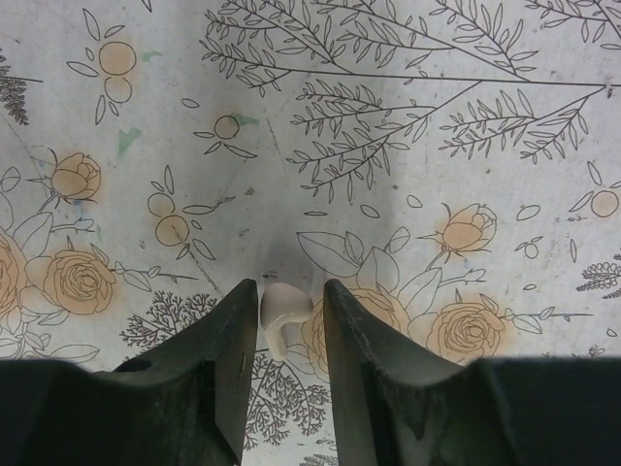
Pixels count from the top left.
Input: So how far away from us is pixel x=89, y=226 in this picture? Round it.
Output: Approximately 0.15 m.
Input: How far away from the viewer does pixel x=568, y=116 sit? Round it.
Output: Approximately 0.14 m.
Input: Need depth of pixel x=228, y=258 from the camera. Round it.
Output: Approximately 0.15 m.
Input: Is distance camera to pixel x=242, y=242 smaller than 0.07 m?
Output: No.
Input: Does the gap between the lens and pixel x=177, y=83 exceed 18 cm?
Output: No.
